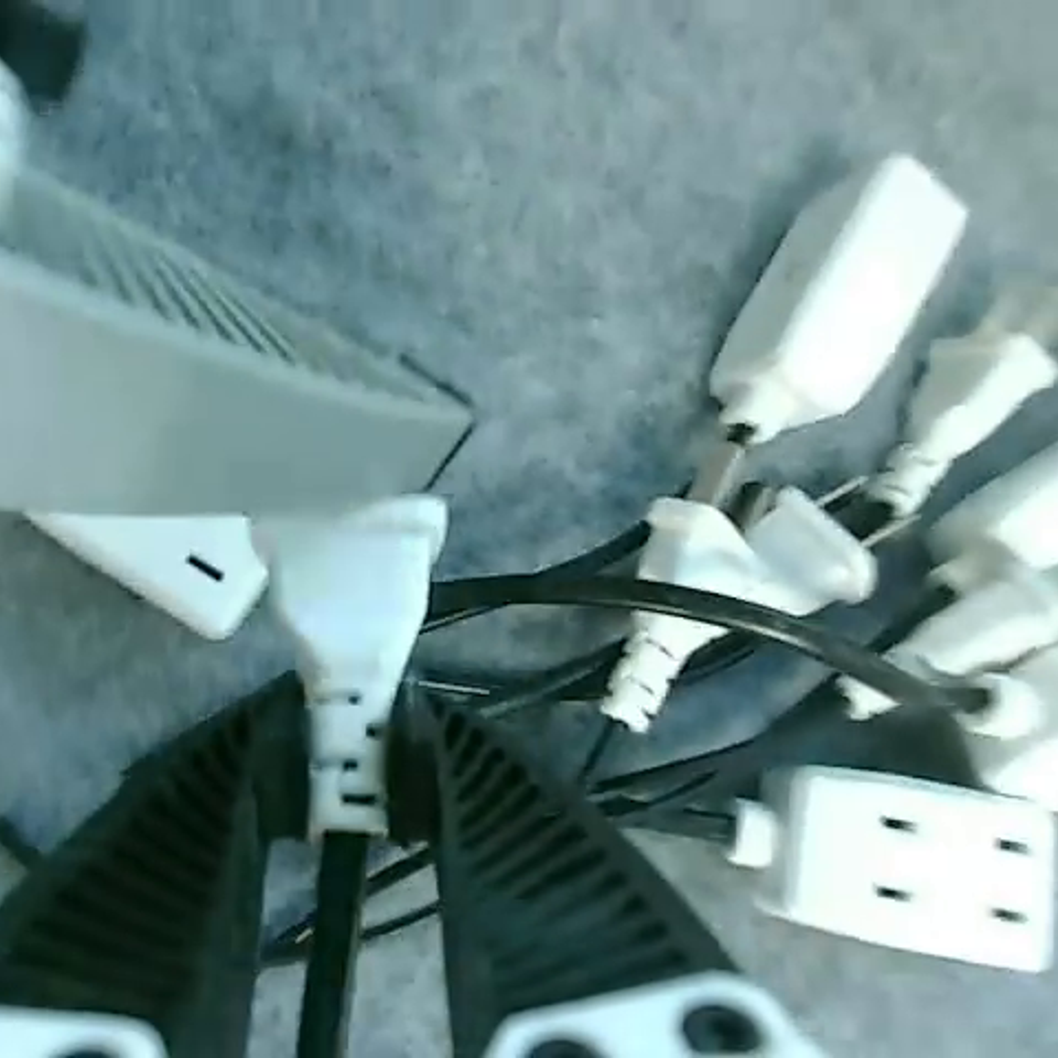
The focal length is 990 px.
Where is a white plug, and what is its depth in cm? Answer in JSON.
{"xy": [858, 263], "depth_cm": 18.1}
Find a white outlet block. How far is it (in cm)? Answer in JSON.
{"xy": [192, 567], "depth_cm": 16.8}
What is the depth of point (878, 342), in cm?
18.3
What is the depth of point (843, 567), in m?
0.18
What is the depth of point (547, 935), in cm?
8.7
